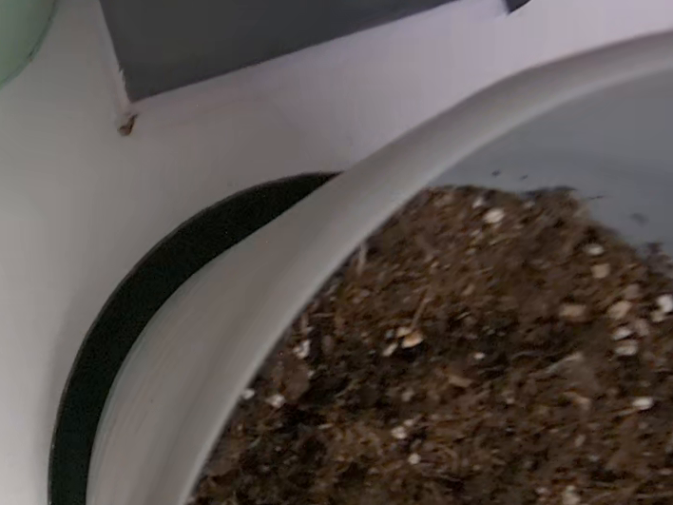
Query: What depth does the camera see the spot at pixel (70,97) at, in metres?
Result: ~0.240 m.
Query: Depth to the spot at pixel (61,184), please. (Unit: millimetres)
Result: ~235 mm.
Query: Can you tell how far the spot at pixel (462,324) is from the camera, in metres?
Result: ~0.182 m.
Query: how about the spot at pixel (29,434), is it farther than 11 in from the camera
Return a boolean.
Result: False
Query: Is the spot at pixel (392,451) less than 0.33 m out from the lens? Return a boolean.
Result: True
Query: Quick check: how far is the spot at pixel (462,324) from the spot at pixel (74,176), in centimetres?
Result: ~14.9 cm.
